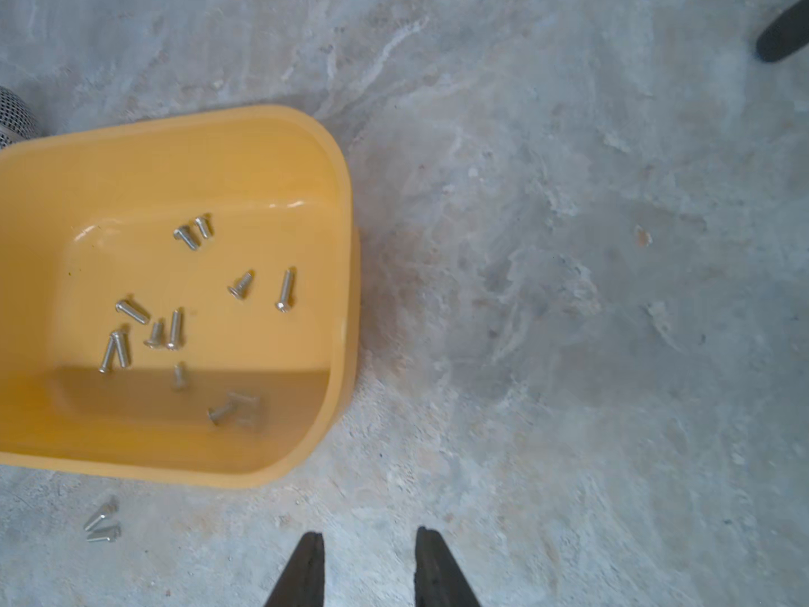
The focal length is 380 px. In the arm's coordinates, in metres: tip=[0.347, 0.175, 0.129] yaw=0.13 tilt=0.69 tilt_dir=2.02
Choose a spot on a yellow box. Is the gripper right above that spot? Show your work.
Yellow box: at (72, 207)
Spot straight below the gripper: (425, 473)
Offset right in the image ≈ -0.233 m
Offset up in the image ≈ 0.157 m
Image right, in the arm's axes = (cos(yaw), sin(yaw)) = (cos(0.13), sin(0.13)) = (0.992, 0.130)
Image up, in the arm's axes = (-sin(yaw), cos(yaw)) = (-0.130, 0.992)
Move = offset right × image right + offset up × image up = -0.233 × (0.992, 0.130) + 0.157 × (-0.130, 0.992) = (-0.252, 0.125) m
New position = tip + move = (0.347, 0.175) + (-0.252, 0.125) = (0.095, 0.300) m
Distance to move = √((-0.252)² + 0.125²) = 0.281 m
Lined up (within 0.02 m)? 0.281 ≥ 0.02, so no
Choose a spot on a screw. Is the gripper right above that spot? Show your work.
Screw: at (125, 305)
Spot straight below the gripper: (425, 473)
Offset right in the image ≈ -0.199 m
Offset up in the image ≈ 0.096 m
Image right, in the arm's axes = (cos(yaw), sin(yaw)) = (cos(0.13), sin(0.13)) = (0.992, 0.130)
Image up, in the arm's axes = (-sin(yaw), cos(yaw)) = (-0.130, 0.992)
Move = offset right × image right + offset up × image up = -0.199 × (0.992, 0.130) + 0.096 × (-0.130, 0.992) = (-0.210, 0.069) m
New position = tip + move = (0.347, 0.175) + (-0.210, 0.069) = (0.137, 0.244) m
Distance to move = √((-0.210)² + 0.069²) = 0.221 m
Lined up (within 0.02 m)? 0.221 ≥ 0.02, so no
